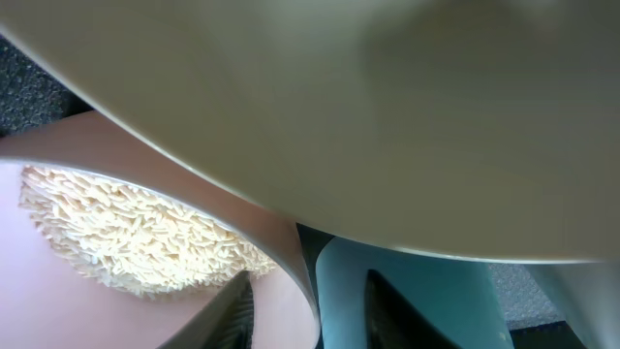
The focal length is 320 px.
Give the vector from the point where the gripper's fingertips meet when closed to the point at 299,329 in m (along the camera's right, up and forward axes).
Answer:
(-0.003, -0.018, 0.011)

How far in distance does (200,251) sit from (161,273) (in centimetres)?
2.5

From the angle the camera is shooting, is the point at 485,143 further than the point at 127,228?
No

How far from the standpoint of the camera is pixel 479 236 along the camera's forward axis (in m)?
0.07

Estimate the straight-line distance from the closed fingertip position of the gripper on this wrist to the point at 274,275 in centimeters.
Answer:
3.6

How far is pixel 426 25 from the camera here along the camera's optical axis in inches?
3.21

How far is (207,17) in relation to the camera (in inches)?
2.37

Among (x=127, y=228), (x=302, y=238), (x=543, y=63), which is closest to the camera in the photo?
(x=543, y=63)

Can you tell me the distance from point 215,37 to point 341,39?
0.03 m

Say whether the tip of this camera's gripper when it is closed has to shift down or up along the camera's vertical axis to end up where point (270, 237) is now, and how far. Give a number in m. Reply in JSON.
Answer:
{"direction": "up", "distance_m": 0.019}

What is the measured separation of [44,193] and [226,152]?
0.09 metres

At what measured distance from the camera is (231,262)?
0.13 m

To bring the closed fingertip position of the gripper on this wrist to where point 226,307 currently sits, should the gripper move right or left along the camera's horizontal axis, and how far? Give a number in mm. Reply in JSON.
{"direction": "left", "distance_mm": 18}

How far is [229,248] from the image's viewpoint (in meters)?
0.12

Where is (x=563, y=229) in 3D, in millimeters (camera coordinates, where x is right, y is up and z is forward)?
(57, -12, 70)

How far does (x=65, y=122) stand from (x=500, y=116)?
109mm

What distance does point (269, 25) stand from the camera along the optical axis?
6.8cm

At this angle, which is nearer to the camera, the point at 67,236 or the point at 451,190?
the point at 451,190

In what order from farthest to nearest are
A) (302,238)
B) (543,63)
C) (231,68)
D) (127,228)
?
(302,238)
(127,228)
(543,63)
(231,68)

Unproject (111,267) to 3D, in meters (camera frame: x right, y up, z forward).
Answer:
(-0.081, -0.038, 0.128)

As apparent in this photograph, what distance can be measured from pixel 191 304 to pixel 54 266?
2.26 inches

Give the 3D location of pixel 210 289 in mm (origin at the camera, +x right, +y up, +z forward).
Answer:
(-45, -52, 142)

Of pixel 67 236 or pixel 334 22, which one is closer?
pixel 334 22

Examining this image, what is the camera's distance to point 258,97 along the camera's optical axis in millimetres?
63

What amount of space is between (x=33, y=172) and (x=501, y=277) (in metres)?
0.20

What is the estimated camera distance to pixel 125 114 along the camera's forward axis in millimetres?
50

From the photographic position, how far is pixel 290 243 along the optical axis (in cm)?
8.4
